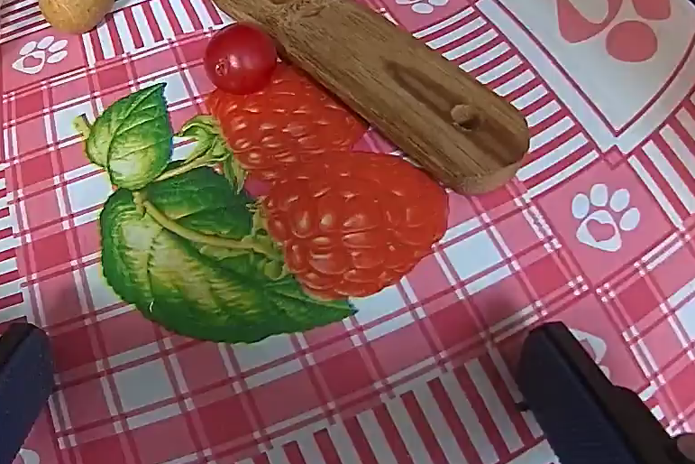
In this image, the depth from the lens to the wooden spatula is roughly 136 mm.
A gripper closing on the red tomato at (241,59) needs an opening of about 19 mm.
